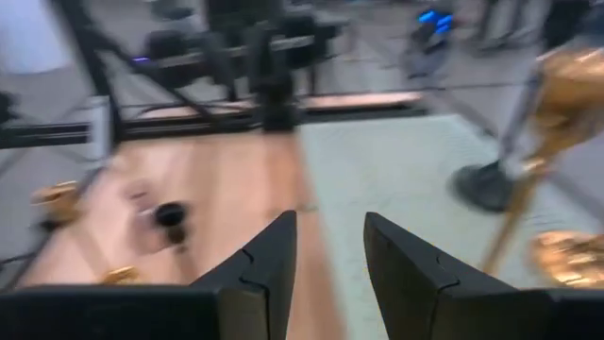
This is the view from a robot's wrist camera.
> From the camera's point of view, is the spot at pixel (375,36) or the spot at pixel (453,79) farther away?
the spot at pixel (375,36)
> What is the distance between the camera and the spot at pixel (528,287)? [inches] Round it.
8 inches
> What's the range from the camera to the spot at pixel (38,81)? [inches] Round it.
131 inches
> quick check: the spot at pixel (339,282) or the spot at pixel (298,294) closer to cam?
the spot at pixel (339,282)
